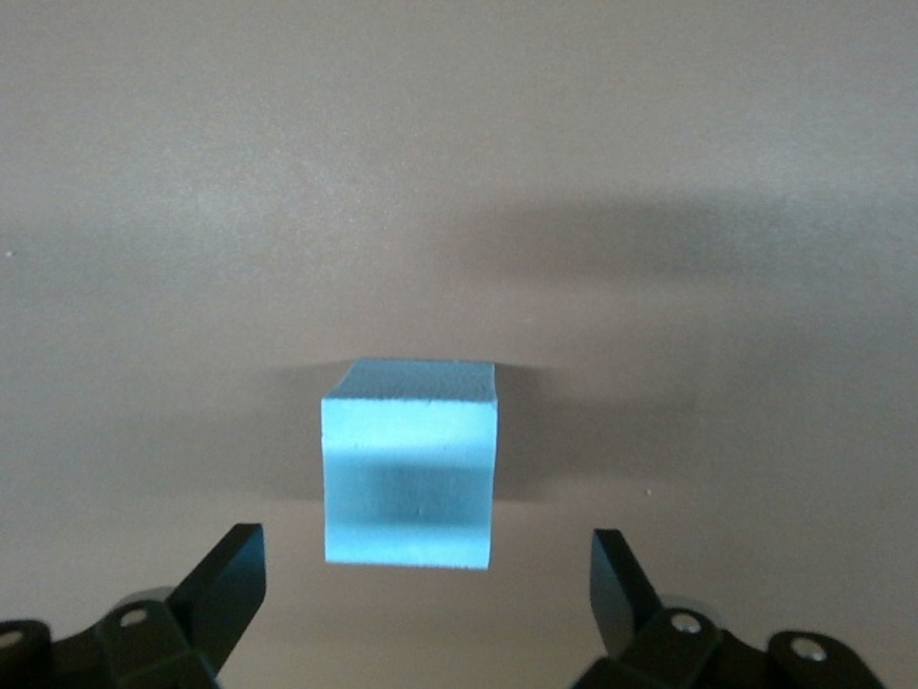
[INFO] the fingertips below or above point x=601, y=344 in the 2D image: below
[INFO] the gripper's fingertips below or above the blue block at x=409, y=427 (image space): below
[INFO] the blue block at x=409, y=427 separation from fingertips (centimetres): 4.1
